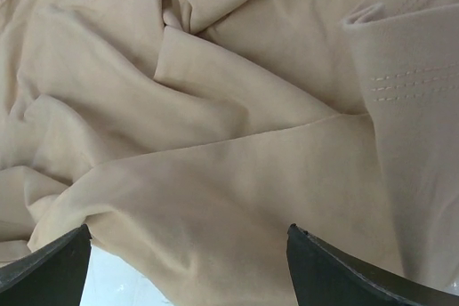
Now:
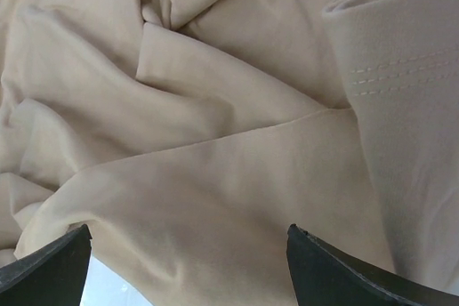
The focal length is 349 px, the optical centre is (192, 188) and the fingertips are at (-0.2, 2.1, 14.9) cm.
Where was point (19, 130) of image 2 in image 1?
[34, 125]
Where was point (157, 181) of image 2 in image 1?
[172, 177]
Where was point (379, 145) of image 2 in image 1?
[393, 148]
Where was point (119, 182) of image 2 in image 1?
[135, 177]
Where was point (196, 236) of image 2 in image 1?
[209, 230]
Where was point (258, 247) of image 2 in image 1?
[268, 243]
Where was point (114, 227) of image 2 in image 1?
[131, 219]
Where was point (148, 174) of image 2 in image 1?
[164, 171]
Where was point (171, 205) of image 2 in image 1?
[186, 200]
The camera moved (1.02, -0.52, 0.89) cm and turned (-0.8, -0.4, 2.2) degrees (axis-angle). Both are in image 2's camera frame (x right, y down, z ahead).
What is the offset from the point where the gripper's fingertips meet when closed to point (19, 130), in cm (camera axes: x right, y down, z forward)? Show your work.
Same point in image 1: (34, 125)
Lens distortion: small, but the shift is too small to rely on once the turn is undone
Depth by eye: about 32.6 cm
Right of the camera: about -16.3 cm
Down from the camera: about -5.5 cm
Offset = (right, down, depth) - fingertips = (-16.3, -5.5, 32.6) - (-0.2, 2.1, 14.9) = (-16.1, -7.6, 17.7) cm
Between the fingers? no
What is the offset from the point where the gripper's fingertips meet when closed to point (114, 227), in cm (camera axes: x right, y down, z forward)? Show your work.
Same point in image 1: (131, 219)
Lens distortion: small
Corrected for the turn = (131, 219) rotated by (0.8, 0.4, -2.2) degrees = (135, 216)
Parallax in x = 135 - 114 = 21 px
Pixels from centre = 135 - 192 = -57 px
Depth = (focal length * move right - pixels from centre * move ahead) / parallax = (349 * 1.02 - (-57) * 0.89) / 21 = (355.98 - (-50.73)) / 21 = 406.71 / 21 = 19.4 cm
Right of the camera = (x - centre x) * depth / focal length = (114 - 192) * 19.4 / 349 = -4.3 cm
Down from the camera = (y - centre y) * depth / focal length = (227 - 188) * 19.4 / 349 = 2.2 cm
Offset = (right, down, depth) - fingertips = (-4.3, 2.2, 19.4) - (-0.2, 2.1, 14.9) = (-4.1, 0.1, 4.5) cm
Between the fingers? no
